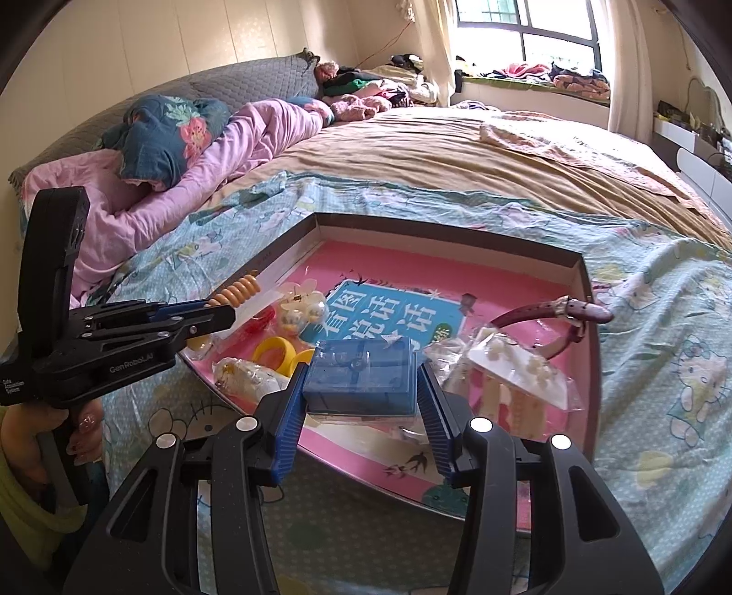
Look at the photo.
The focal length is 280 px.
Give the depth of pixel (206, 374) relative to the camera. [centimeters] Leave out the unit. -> 20.4
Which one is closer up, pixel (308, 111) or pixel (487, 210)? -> pixel (487, 210)
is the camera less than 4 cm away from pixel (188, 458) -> No
